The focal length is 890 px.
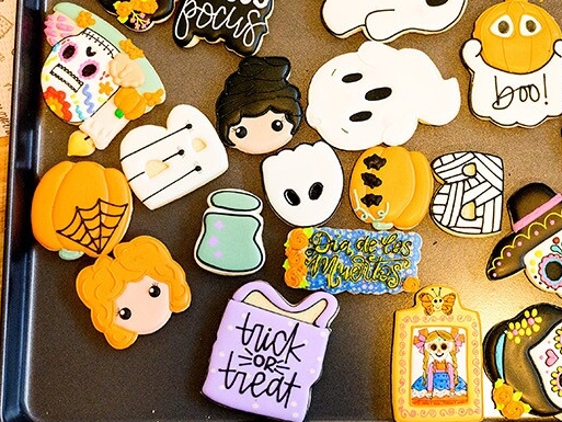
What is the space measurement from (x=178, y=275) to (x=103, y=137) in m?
0.13

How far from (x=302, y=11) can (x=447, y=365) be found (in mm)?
321

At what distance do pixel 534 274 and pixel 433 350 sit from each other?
0.10m

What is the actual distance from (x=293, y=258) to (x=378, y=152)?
0.11 m

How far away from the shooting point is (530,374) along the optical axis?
2.35 feet

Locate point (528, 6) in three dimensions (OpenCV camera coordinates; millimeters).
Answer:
(210, -174, 727)

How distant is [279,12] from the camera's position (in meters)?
0.76

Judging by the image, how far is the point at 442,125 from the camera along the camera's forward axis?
29.1 inches

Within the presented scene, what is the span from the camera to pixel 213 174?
29.8 inches

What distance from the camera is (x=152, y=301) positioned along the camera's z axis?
2.45ft

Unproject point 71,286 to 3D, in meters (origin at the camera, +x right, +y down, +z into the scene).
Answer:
(-0.17, 0.06, 0.77)

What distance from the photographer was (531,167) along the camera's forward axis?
73 centimetres

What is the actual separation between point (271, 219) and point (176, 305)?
0.10 meters

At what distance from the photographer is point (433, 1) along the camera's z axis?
74 centimetres

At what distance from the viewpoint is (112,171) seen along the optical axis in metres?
0.76

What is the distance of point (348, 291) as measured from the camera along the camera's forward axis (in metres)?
0.74

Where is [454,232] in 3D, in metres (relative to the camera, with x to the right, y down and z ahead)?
(0.15, 0.02, 0.74)

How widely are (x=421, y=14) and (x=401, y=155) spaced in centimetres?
12
